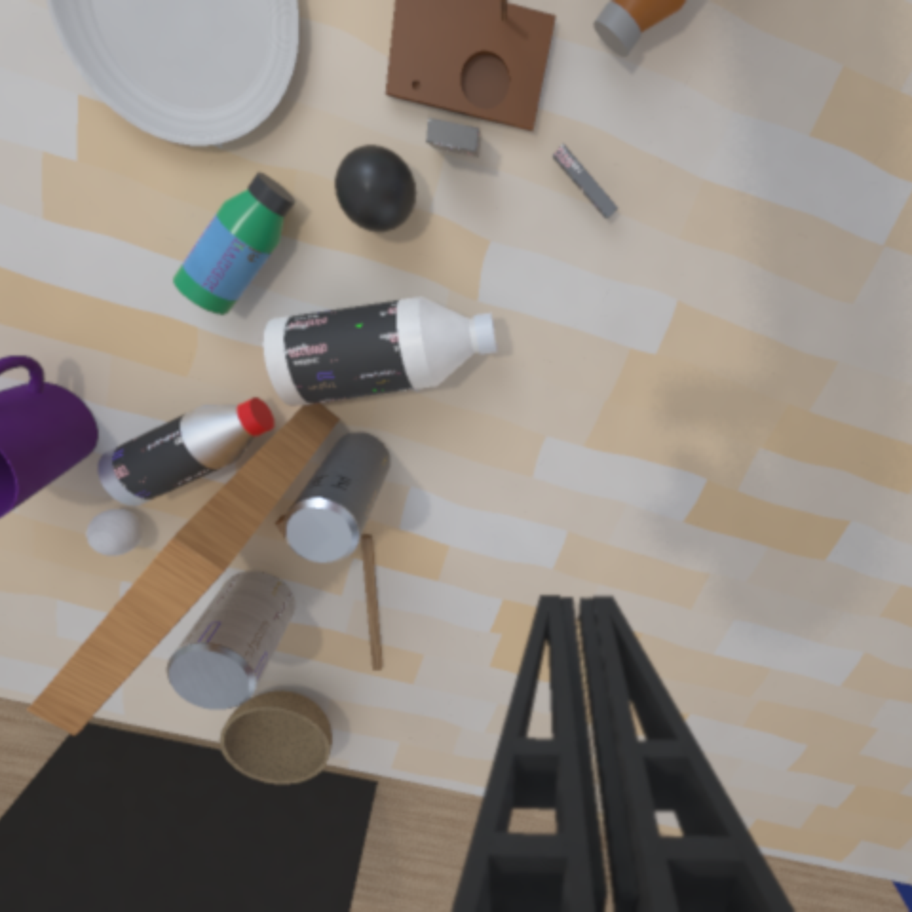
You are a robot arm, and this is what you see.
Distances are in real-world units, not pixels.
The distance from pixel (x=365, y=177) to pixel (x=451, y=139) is 2.4 inches.
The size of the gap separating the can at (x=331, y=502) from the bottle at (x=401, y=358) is 1.6 inches.
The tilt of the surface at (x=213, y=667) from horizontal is 0°.
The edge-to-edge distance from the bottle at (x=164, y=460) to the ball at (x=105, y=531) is 1.2 inches.
